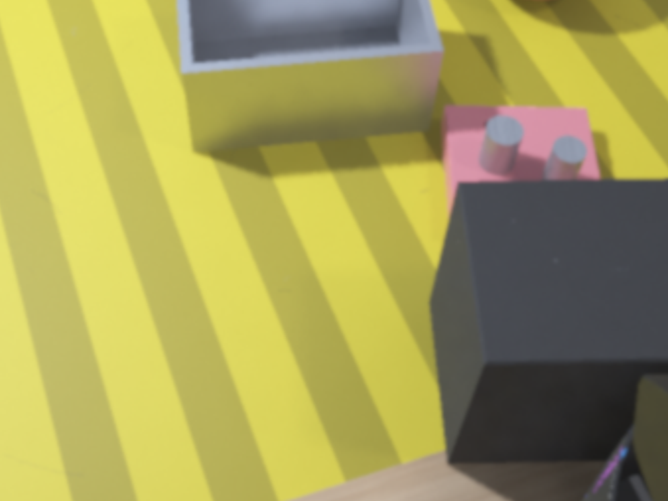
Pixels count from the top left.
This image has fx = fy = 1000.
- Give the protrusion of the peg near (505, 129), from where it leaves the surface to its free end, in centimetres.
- roughly 2.2 cm
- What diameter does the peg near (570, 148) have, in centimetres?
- roughly 1.4 cm
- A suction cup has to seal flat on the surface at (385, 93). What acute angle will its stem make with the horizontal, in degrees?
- roughly 0°
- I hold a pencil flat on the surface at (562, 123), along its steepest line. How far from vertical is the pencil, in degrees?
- roughly 90°
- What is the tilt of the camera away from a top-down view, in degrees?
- roughly 31°
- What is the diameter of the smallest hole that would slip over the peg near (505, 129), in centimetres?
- roughly 1.5 cm
